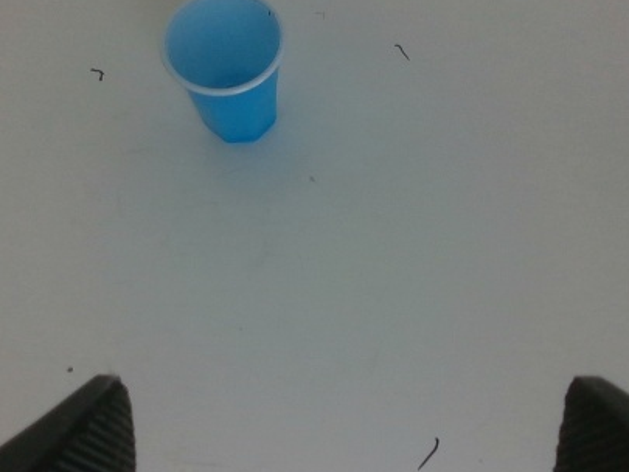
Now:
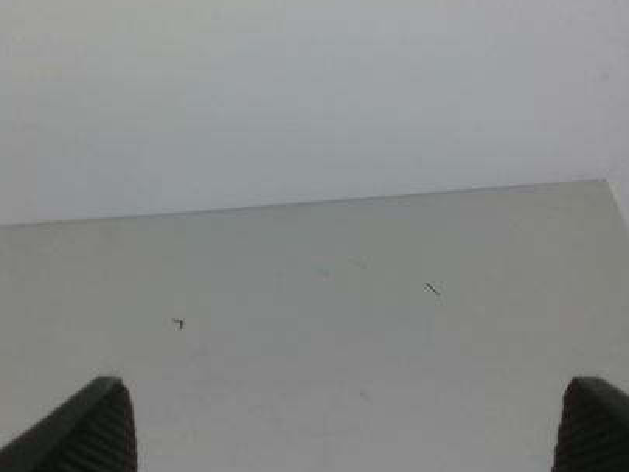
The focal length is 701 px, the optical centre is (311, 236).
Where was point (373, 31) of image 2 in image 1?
out of view
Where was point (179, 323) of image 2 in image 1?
[102, 91]
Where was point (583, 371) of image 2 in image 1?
[559, 172]
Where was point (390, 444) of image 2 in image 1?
[340, 247]
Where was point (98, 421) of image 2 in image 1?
on the gripper
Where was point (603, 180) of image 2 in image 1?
out of view
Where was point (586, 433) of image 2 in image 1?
on the gripper
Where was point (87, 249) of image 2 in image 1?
out of view
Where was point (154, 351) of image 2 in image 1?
[74, 125]
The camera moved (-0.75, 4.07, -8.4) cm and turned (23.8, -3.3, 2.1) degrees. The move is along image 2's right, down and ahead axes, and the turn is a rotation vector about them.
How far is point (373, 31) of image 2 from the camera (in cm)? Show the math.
In image 1: out of view, so can't triangulate
Depth by eye ~ 55.4 cm
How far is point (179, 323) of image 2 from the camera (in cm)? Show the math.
In image 1: (102, 91)
Lens distortion: small
With the camera's turn undone = (102, 91) rotated by (-23.8, 3.3, -2.1) degrees = (145, 393)
Disparity in y = 393 - 323 = 70 px
Pixels from centre = 393 - 236 = 157 px
Depth = (focal length * move down - pixels from centre * move ahead) / disparity = (701 * 4.07 - 157 * (-8.4)) / 70 = (2853.07 - (-1318.8)) / 70 = 4171.87 / 70 = 59.6 cm
